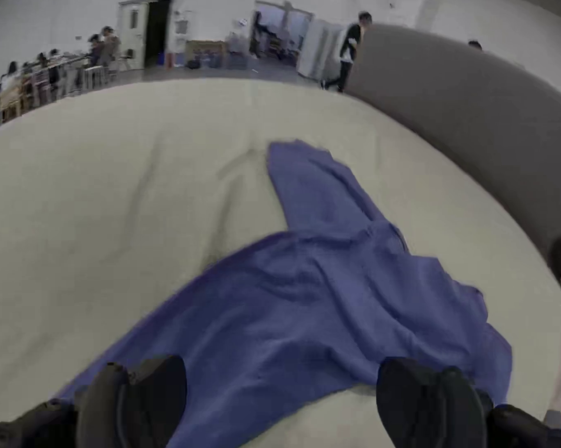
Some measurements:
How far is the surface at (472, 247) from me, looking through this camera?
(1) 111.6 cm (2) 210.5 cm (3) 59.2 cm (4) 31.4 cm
(4) 31.4 cm
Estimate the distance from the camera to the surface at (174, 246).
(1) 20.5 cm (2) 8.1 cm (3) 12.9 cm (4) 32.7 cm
(1) 20.5 cm
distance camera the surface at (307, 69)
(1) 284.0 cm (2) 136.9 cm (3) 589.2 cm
(3) 589.2 cm
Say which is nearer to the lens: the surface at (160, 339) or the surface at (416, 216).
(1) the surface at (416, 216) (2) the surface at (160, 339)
(2) the surface at (160, 339)
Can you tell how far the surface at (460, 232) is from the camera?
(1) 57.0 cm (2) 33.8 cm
(2) 33.8 cm
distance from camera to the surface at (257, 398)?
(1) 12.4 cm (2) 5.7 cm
(1) 12.4 cm
